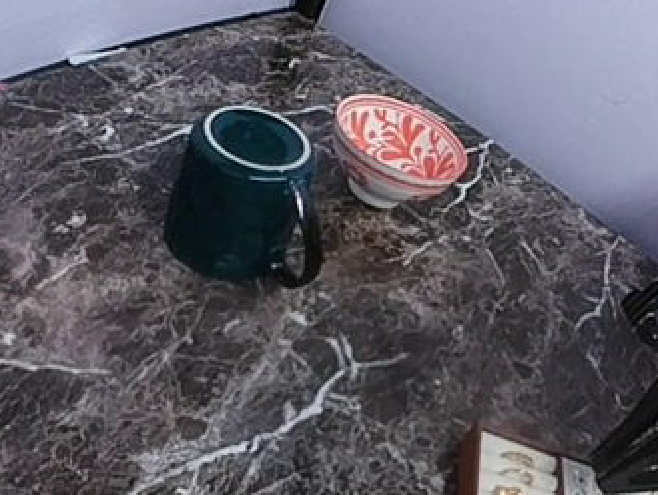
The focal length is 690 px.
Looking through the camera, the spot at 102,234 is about 441 mm away.
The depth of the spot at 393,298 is 488 mm.
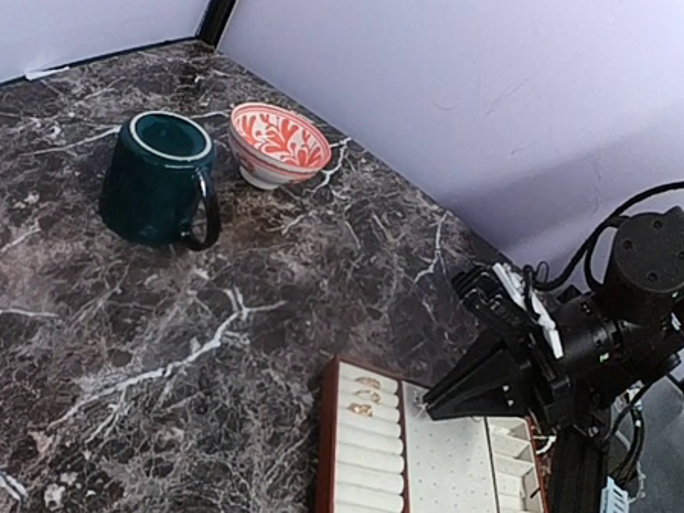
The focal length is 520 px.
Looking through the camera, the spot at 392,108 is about 783 mm away.
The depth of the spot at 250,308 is 429 mm.
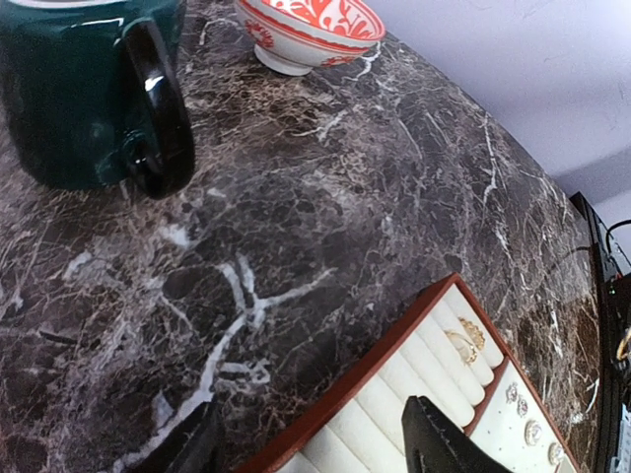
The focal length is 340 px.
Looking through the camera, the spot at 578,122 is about 372 mm away.
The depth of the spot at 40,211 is 119 mm.
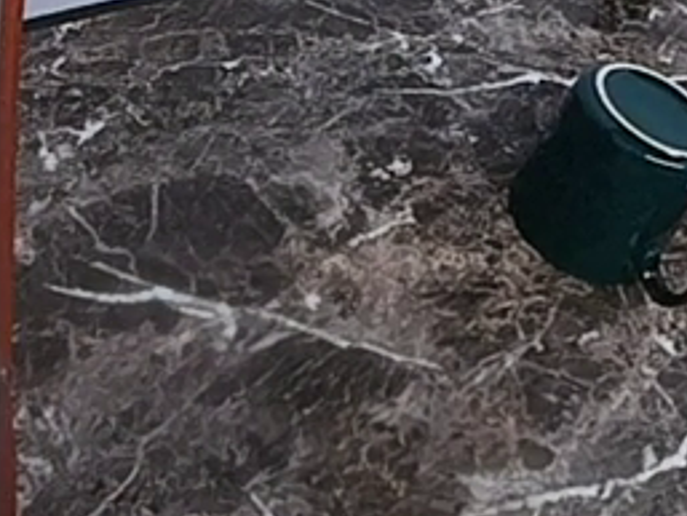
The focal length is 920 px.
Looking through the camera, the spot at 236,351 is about 374 mm away.
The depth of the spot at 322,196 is 449 mm.
